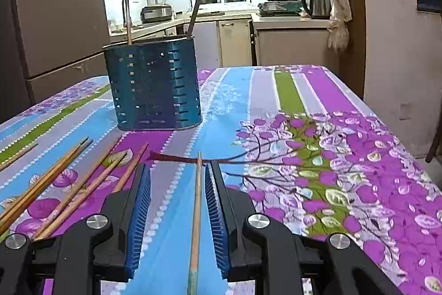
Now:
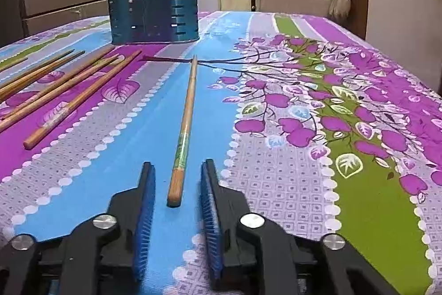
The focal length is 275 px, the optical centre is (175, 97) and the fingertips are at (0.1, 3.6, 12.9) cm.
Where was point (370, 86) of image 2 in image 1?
[363, 182]
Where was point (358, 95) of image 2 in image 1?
[349, 198]
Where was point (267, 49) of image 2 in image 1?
[268, 137]
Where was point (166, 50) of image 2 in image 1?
[171, 142]
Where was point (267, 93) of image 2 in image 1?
[266, 207]
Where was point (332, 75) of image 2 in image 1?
[328, 171]
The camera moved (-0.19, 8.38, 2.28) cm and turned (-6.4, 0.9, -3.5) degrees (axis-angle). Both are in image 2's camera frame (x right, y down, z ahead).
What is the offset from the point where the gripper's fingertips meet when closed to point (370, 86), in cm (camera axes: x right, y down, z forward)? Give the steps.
In image 1: (363, 182)
Lens distortion: too large to triangulate
Estimated depth: about 21.5 cm
Right of the camera: about 18.7 cm
Down from the camera: about -1.1 cm
From the fingertips = (right, down, depth) - fingertips = (18.7, -1.1, 21.5) - (0.1, 3.6, 12.9) = (18.6, -4.7, 8.6) cm
Would closing now pinch that exact spot? no
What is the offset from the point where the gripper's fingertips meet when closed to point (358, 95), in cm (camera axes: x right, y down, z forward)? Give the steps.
In image 1: (349, 198)
Lens distortion: too large to triangulate
Estimated depth: about 20.2 cm
Right of the camera: about 16.0 cm
Down from the camera: about -0.2 cm
From the fingertips = (right, down, depth) - fingertips = (16.0, -0.2, 20.2) - (0.1, 3.6, 12.9) = (15.9, -3.8, 7.3) cm
Would closing now pinch that exact spot? no
